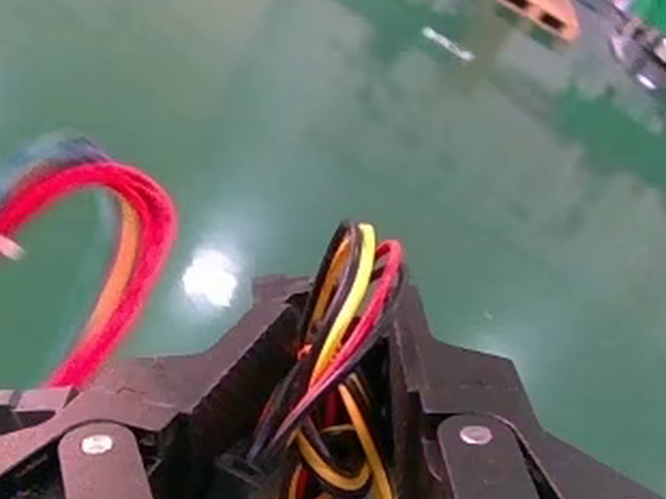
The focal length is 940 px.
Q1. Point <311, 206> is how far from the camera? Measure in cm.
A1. Depth: 276.3 centimetres.

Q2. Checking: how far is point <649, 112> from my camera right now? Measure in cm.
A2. Point <649, 112> sits about 584.1 centimetres away.

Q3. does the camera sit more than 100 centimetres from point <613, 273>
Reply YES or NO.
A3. YES

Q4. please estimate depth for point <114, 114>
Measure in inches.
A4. I'd say 102.5 inches.

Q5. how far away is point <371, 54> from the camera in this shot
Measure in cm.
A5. About 416.2 centimetres.

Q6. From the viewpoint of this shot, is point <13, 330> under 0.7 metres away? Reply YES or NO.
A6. NO

